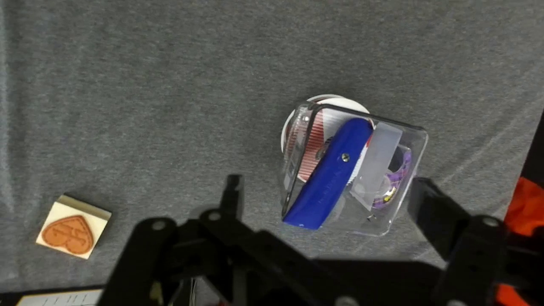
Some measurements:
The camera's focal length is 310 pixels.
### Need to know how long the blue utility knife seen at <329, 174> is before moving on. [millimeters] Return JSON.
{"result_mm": 108}

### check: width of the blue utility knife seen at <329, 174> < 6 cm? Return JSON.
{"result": true}

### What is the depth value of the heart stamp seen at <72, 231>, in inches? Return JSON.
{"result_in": 12.2}

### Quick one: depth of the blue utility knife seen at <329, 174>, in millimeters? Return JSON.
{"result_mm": 266}

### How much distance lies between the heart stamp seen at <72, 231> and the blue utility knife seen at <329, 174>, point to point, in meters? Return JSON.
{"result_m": 0.257}

